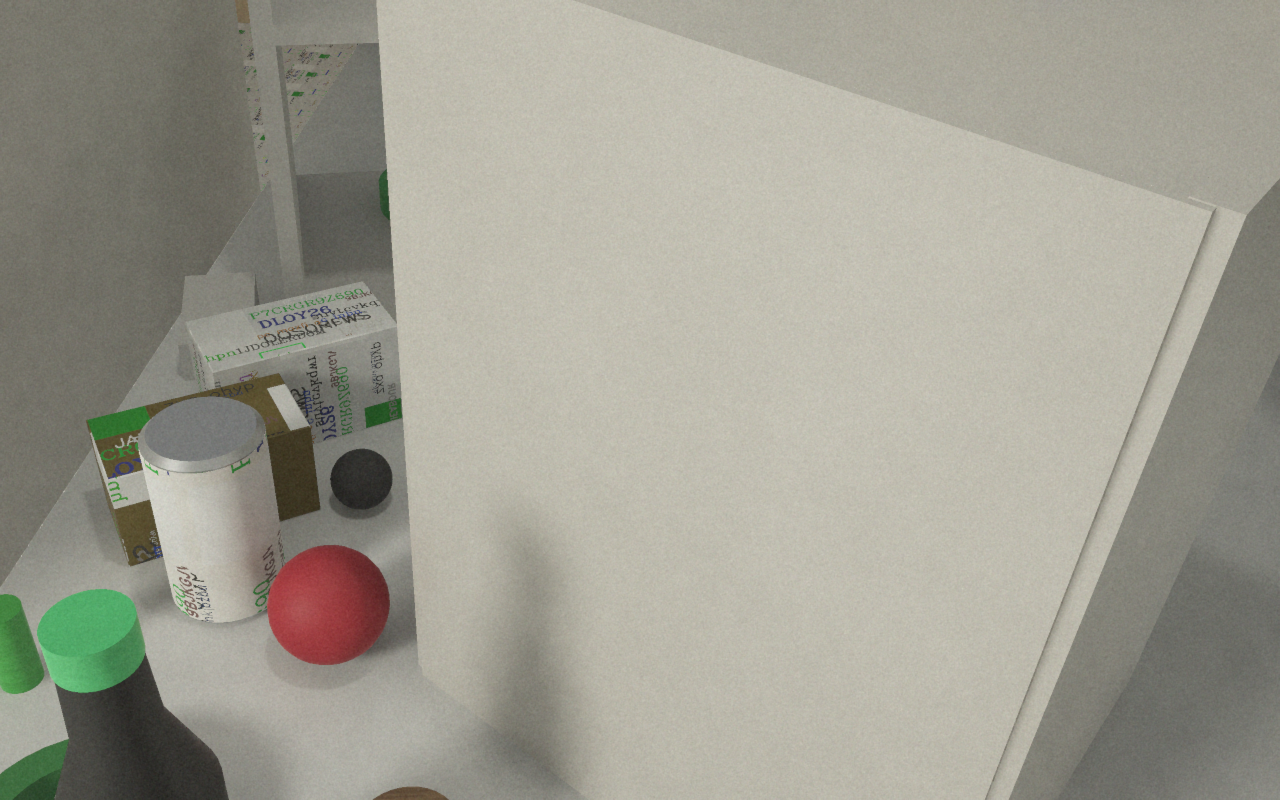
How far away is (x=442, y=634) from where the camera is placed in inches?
25.09

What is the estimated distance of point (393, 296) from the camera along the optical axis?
97.3 cm

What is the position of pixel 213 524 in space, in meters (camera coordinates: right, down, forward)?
(-0.232, 0.068, 0.645)

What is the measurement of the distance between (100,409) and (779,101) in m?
1.036

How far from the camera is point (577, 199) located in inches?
16.89

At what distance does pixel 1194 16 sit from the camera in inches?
16.61

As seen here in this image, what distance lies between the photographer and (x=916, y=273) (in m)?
0.352

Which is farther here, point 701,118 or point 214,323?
point 214,323

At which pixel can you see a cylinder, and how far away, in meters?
(17, 649), 0.628 meters

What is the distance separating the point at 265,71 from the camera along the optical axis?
2.549ft

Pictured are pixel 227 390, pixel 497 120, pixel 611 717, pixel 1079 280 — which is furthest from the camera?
pixel 227 390

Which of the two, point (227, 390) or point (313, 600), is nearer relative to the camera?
point (313, 600)

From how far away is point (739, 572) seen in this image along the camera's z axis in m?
0.461

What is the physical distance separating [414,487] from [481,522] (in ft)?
0.154

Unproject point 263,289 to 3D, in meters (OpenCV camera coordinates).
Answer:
(-0.316, -0.093, 0.994)

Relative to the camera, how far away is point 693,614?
19.33 inches

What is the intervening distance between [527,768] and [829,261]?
37.0 centimetres

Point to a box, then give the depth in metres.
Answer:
[310,355], 0.792 metres

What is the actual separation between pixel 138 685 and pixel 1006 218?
1.033 feet
